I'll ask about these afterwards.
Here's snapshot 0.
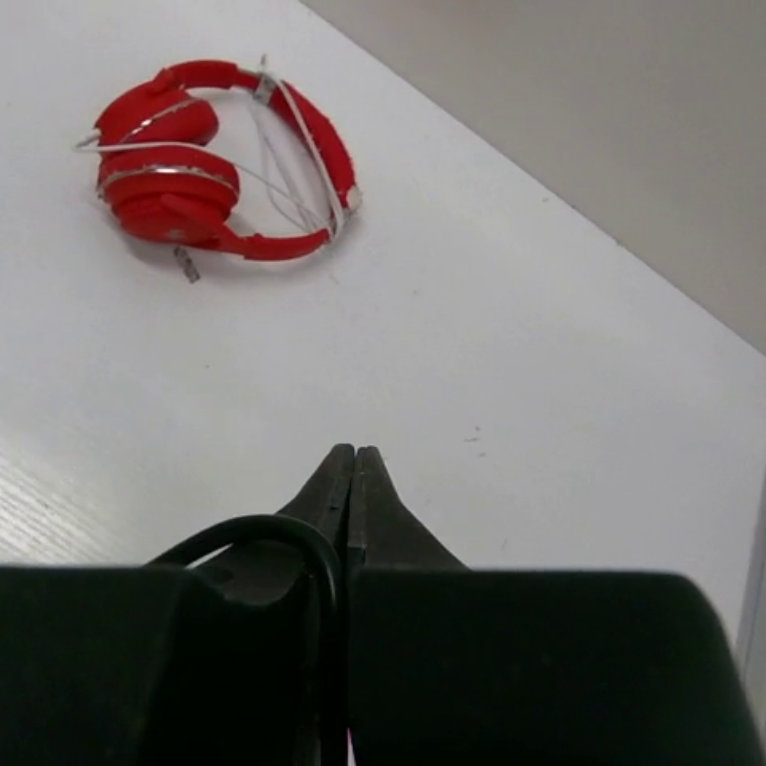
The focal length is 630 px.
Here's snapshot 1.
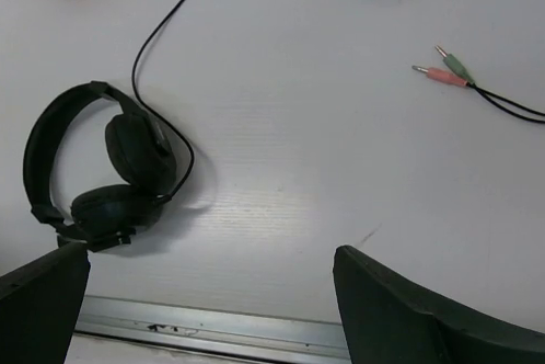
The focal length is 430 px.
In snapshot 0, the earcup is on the left.
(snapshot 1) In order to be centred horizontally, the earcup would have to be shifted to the right.
